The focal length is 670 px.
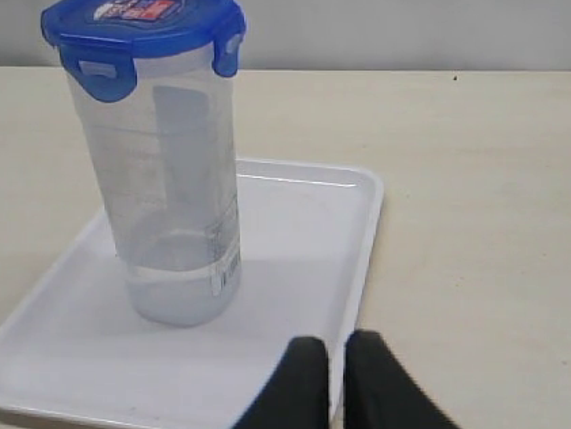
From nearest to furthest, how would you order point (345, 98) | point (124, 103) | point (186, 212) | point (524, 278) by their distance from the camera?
point (124, 103)
point (186, 212)
point (524, 278)
point (345, 98)

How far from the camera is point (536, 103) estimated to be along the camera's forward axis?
2.071 ft

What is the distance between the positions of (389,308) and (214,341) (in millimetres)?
106

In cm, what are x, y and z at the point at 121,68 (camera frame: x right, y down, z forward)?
(-6.8, -6.1, 28.3)

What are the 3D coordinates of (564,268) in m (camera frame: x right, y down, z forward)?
(0.181, 0.035, 0.429)

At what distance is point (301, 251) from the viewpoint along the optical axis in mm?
450

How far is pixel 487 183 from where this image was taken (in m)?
0.516

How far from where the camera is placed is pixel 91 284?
426 millimetres

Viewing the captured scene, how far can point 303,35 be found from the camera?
0.695 meters

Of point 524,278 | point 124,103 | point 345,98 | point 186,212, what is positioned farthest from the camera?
point 345,98

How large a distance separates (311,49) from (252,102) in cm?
10.5

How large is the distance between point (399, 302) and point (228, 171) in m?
0.137

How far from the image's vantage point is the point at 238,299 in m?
0.412

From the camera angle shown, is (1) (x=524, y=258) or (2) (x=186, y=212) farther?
(1) (x=524, y=258)

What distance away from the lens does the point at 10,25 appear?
704 millimetres

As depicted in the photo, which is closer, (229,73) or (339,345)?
(229,73)

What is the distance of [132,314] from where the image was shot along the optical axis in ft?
1.320

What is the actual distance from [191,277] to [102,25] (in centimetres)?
14.3

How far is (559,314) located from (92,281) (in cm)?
28.7

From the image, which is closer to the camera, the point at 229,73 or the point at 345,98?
the point at 229,73

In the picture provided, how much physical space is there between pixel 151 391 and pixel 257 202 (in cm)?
18.4

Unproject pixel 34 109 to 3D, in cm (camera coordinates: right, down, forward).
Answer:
(-23.5, -9.8, 64.1)

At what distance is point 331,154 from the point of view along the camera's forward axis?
0.559 metres
